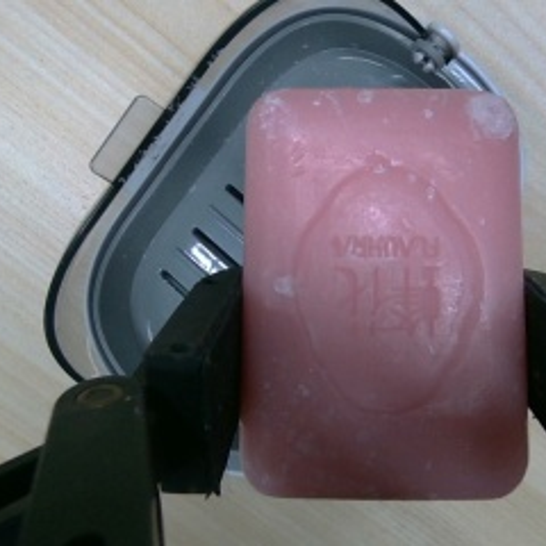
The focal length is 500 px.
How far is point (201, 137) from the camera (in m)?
0.136
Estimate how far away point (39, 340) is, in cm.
17.9
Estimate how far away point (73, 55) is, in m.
0.160
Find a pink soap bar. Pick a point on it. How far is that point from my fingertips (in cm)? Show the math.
Where the fingertips would meet: pixel (375, 301), depth ≈ 11.2 cm
Pink soap bar: pixel (385, 390), depth ≈ 8.6 cm
Ahead = object depth - fingertip depth = 8.6 - 11.2 = -2.6 cm
Right of the fingertips ≈ 0.0 cm
Down from the fingertips ≈ 1.4 cm
Straight-line distance = √(ahead² + right² + down²) = √((-2.6)² + 0.0² + 1.4²) = 3.0 cm
